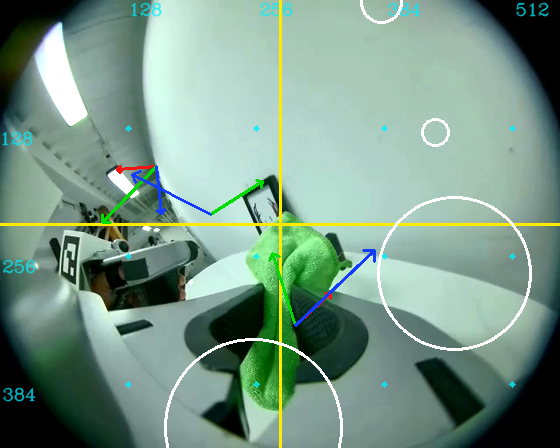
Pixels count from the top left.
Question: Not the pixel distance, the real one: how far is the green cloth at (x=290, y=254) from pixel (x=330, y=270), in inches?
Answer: Around 1.6 inches.

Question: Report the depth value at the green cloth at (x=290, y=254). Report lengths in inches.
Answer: Around 4.6 inches.

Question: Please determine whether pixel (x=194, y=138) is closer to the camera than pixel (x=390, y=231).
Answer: No.

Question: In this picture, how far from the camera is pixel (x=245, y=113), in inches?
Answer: Around 8.5 inches.

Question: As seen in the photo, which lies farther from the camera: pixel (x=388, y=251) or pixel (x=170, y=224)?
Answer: Pixel (x=170, y=224).

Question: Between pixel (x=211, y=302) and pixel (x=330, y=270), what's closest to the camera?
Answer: Pixel (x=211, y=302).

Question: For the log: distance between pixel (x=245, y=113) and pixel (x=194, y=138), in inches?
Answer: Around 12.3 inches.

